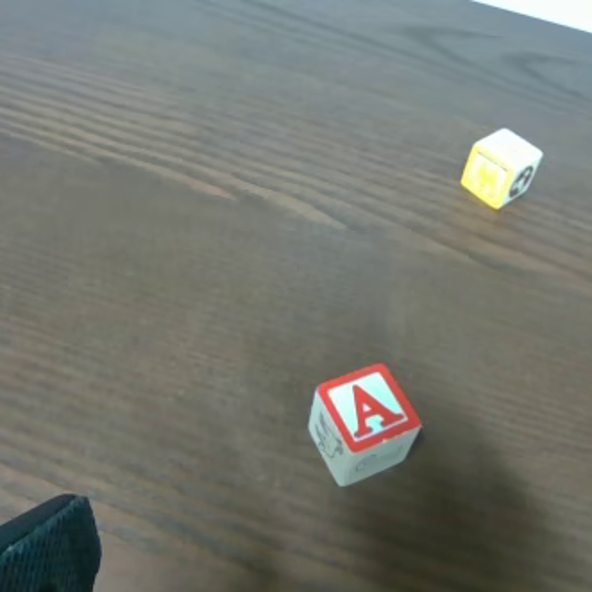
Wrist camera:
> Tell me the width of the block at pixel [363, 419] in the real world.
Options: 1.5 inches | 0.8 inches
1.5 inches
